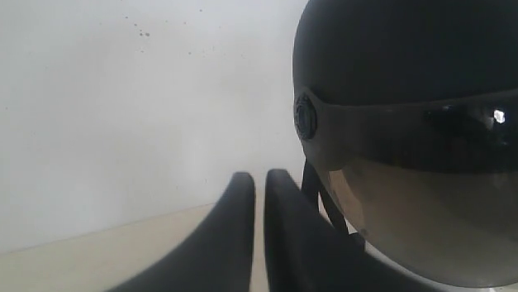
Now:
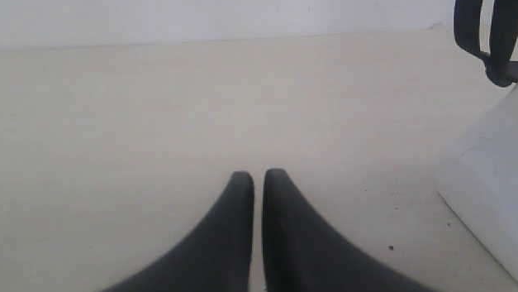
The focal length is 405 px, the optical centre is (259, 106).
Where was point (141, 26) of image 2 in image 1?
[47, 234]
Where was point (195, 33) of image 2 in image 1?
[103, 230]
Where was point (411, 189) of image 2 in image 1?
out of view
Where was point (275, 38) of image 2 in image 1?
[182, 219]
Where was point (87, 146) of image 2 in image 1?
out of view
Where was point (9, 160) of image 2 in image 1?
out of view
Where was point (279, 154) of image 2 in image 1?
out of view
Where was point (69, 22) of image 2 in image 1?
out of view
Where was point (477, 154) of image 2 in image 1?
out of view
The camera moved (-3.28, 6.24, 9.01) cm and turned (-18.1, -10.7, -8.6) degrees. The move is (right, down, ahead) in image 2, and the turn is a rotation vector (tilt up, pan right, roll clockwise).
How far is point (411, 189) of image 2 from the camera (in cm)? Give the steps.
In image 1: out of view, so can't triangulate
Depth by eye ≈ 36.5 cm
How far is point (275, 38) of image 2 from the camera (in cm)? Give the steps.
In image 1: (182, 219)
Lens distortion: small
With the camera's turn undone = (182, 219) rotated by (18.1, 10.7, 8.6) degrees = (254, 81)
Disparity in y = 81 - 38 = 43 px
Pixels from centre = 81 - 106 = -25 px
Depth = (focal length * move down - pixels from centre * move ahead) / disparity = (405 * 6.24 - (-25) * 9.01) / 43 = (2527.2 - (-225.25)) / 43 = 2752.45 / 43 = 64.0 cm
